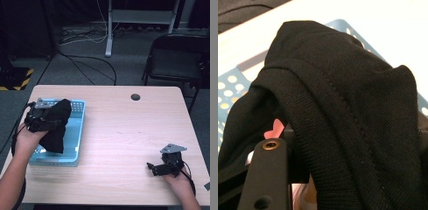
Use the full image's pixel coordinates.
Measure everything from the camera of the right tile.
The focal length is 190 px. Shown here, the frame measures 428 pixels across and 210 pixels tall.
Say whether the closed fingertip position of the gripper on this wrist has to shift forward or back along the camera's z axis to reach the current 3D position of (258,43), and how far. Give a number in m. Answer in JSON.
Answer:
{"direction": "forward", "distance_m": 0.242}

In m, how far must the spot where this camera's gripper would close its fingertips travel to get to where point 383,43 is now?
0.25

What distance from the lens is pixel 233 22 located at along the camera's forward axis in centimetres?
144.5

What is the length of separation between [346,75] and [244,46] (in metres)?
0.33

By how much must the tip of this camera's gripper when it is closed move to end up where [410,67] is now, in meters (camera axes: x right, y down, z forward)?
(0.117, -0.066, 0.173)

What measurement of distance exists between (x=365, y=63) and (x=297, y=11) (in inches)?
13.85

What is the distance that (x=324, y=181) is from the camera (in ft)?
0.22

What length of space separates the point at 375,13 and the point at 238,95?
281 mm

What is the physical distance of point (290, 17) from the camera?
1.239 ft

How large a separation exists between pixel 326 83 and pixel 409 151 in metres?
0.04

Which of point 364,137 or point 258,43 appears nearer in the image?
point 364,137

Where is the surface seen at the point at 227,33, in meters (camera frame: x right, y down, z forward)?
(-0.182, -0.136, 0.376)

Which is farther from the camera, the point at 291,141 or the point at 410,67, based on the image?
the point at 410,67

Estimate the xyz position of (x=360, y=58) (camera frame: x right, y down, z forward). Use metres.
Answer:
(0.017, -0.021, 0.085)

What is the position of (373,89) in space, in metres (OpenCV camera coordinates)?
(0.021, -0.006, 0.076)

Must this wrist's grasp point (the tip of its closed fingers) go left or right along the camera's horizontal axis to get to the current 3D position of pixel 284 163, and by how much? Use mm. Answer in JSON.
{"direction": "left", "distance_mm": 31}

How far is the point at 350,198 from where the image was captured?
0.212 feet

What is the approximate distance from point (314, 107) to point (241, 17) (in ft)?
5.39

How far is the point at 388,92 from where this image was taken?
76 millimetres

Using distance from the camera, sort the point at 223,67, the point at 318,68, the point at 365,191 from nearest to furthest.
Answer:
the point at 365,191 → the point at 318,68 → the point at 223,67

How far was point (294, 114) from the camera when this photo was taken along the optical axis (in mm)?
76

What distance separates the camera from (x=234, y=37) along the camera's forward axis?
36.9 cm

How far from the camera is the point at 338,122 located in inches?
2.83

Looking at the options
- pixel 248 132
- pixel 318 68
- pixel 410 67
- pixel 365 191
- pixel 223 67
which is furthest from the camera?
pixel 223 67

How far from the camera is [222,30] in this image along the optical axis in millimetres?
1418

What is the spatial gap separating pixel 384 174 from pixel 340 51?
0.06m
